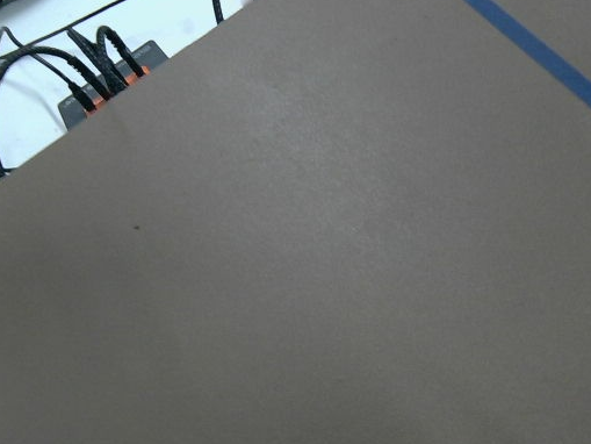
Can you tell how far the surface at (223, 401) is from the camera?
23.7 cm

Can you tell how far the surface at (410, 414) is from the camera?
22.2 cm

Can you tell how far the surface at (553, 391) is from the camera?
21.6 cm

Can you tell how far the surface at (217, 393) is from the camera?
23.9 cm

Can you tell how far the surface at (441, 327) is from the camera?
23.3 cm

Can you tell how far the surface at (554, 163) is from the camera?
25.1 cm

